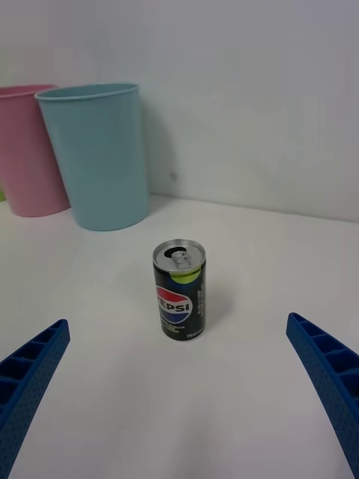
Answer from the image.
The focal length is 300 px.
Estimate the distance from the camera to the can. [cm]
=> 27.0 centimetres
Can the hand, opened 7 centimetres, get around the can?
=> yep
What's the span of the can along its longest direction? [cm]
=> 11.1 centimetres
